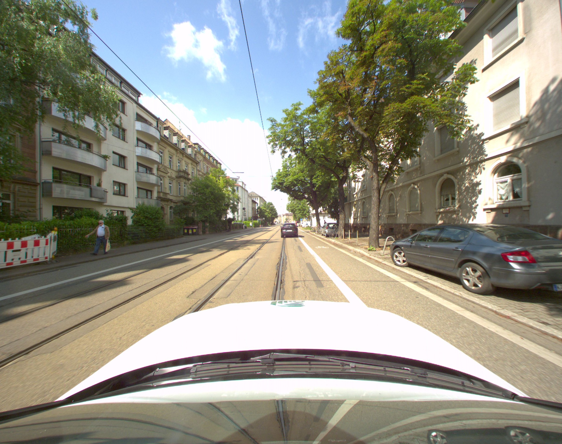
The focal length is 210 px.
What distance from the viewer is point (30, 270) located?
7.43 metres

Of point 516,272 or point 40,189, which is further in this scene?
point 40,189

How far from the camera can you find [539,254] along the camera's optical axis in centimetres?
375

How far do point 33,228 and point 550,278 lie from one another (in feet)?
55.7

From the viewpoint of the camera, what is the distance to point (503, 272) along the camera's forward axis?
3952mm

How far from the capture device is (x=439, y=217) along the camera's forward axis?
477 inches

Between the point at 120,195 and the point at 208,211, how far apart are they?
10.6m

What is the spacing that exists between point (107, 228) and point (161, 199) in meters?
19.1

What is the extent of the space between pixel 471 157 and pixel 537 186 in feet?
10.4

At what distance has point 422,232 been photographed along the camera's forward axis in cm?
636

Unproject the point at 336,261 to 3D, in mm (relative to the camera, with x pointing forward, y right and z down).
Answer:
(8325, 2047, 1595)

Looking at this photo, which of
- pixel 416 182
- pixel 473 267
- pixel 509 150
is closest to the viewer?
pixel 473 267

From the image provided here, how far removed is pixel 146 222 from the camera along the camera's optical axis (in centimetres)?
1721

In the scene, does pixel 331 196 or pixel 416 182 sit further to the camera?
pixel 331 196

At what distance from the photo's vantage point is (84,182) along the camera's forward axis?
64.3 feet

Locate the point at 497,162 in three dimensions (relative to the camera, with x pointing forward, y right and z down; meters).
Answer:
(8.68, 8.77, -2.39)

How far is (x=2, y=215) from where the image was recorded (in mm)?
11123

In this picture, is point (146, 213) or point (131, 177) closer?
point (146, 213)

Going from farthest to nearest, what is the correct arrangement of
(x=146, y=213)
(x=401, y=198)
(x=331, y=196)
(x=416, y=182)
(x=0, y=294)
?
(x=331, y=196), (x=146, y=213), (x=401, y=198), (x=416, y=182), (x=0, y=294)

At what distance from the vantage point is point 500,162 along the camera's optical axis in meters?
8.58

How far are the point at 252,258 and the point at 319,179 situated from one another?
1525 cm

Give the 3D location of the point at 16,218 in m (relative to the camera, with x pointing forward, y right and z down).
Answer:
(11.51, -14.69, -0.12)

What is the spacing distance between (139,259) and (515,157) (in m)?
16.0
